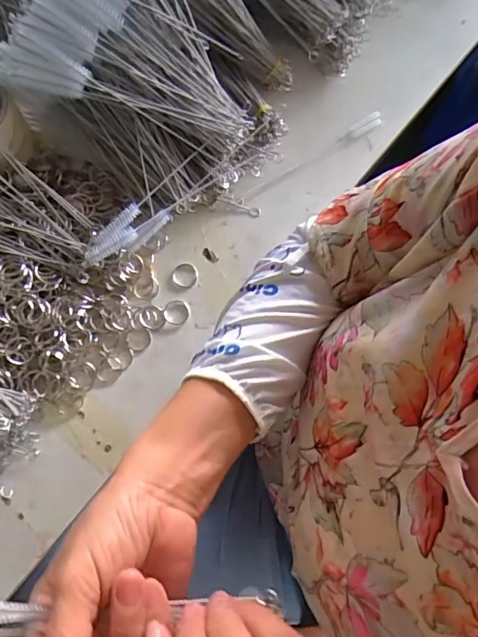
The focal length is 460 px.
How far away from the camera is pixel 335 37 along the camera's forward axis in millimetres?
472

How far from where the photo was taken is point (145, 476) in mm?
249

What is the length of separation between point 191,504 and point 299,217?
32.1 centimetres

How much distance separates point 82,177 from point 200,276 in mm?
160

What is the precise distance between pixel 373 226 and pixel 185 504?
0.20 meters

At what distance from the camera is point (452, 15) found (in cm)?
51.8

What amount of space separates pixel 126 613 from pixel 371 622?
0.410 feet

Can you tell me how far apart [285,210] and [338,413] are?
0.26m

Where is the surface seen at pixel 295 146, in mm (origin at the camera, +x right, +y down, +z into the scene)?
(59, -180, 483)

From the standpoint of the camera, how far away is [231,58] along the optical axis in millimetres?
459

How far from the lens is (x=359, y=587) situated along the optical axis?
0.805 feet

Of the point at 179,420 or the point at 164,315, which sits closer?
the point at 179,420

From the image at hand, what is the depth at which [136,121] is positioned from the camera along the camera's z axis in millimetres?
416

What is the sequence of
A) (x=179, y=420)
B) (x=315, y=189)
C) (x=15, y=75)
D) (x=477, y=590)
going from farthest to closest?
1. (x=315, y=189)
2. (x=15, y=75)
3. (x=179, y=420)
4. (x=477, y=590)

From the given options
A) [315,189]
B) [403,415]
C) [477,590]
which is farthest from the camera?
[315,189]

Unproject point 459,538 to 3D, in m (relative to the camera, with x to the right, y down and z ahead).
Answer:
(0.099, 0.099, 0.207)

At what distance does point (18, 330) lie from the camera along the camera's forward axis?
41.3 cm

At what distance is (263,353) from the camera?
11.52 inches

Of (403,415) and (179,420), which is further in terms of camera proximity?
(179,420)

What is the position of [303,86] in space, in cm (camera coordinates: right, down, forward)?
(6.9, -24.8, 49.3)

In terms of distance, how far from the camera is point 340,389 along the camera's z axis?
28.3 centimetres

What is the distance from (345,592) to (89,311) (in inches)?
12.29

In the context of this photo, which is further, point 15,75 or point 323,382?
point 15,75
